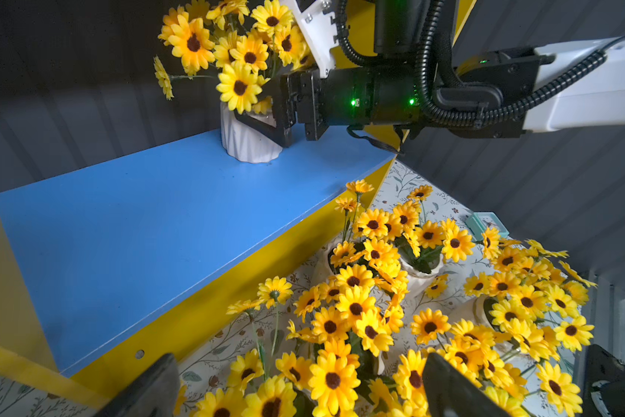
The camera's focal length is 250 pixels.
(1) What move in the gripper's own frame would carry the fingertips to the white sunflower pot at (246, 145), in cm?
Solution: 7.0 to the left, 2.5 up, 27.4 forward
